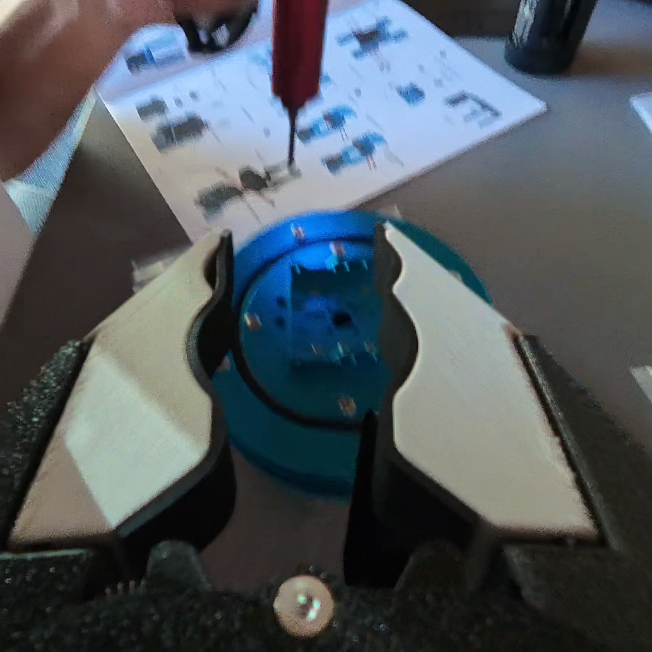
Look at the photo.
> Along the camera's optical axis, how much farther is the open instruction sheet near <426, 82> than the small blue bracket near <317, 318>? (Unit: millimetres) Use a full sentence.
The offset in depth of the open instruction sheet near <426, 82> relative to the small blue bracket near <317, 318> is 209 millimetres.
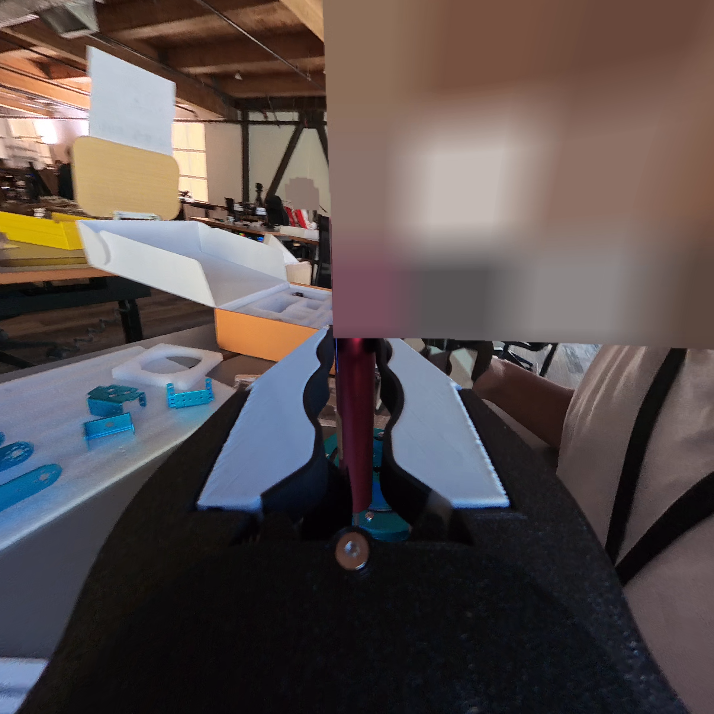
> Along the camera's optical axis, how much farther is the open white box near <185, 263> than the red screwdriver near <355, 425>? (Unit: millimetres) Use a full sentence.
The offset in depth of the open white box near <185, 263> relative to the red screwdriver near <355, 425> is 404 millimetres.
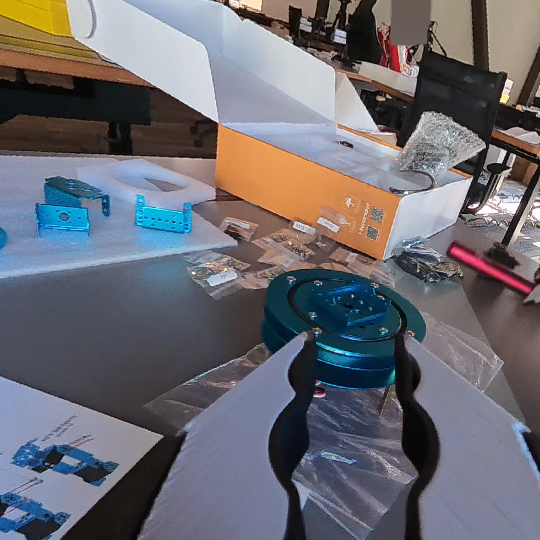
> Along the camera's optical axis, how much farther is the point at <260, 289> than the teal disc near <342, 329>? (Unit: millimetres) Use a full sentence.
The offset in depth of the point at <260, 289> relative to the teal disc near <342, 329> is 192 millimetres.
